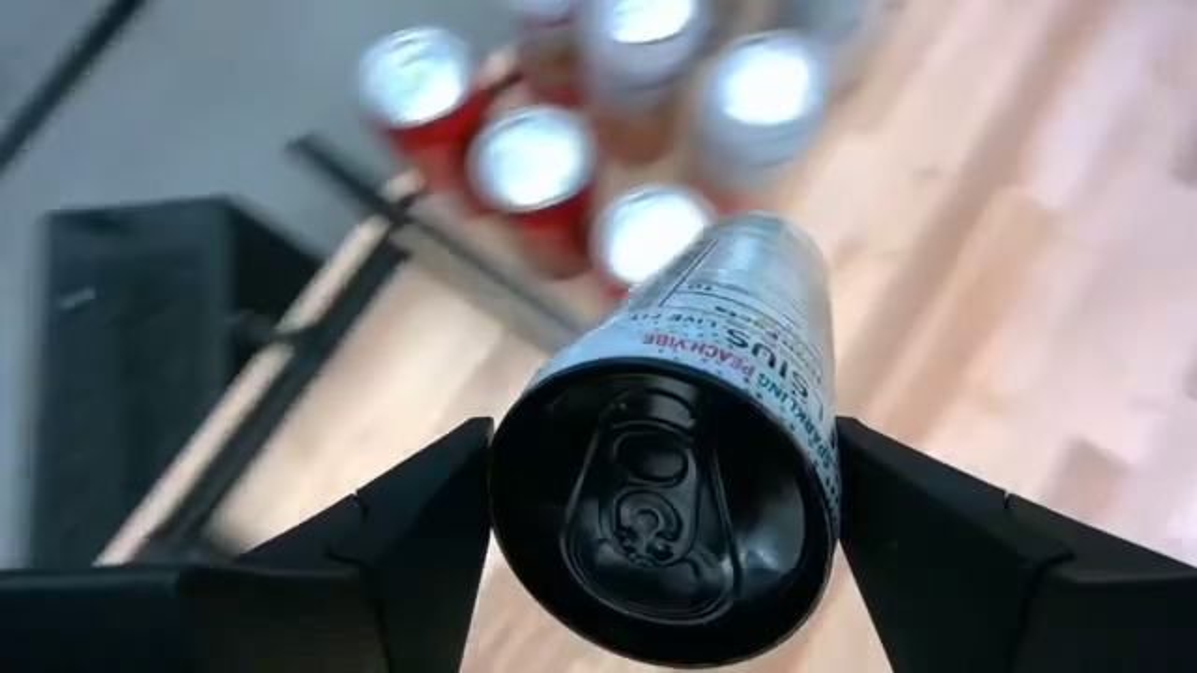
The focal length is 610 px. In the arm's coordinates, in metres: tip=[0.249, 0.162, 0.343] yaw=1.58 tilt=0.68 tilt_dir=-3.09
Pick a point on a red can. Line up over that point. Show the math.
Red can: pixel (425, 101)
Spot straight below the gripper: (659, 447)
Gap right in the picture: about -0.111 m
Gap up in the picture: about 0.207 m
Picture right, in the arm's axes = (cos(yaw), sin(yaw)) = (cos(1.58), sin(1.58)) = (-0.009, 1.000)
Picture up, in the arm's axes = (-sin(yaw), cos(yaw)) = (-1.000, -0.009)
Move = gap right * picture right + gap up * picture up = -0.111 * (-0.009, 1.000) + 0.207 * (-1.000, -0.009) = (-0.206, -0.113) m
Goal = tip + move = (0.249, 0.162) + (-0.206, -0.113) = (0.043, 0.049) m
Length of the move = sqrt((-0.206)^2 + (-0.113)^2) = 0.235 m
Lined up to begin with (within 0.02 m)? 0.235 >= 0.02, so no
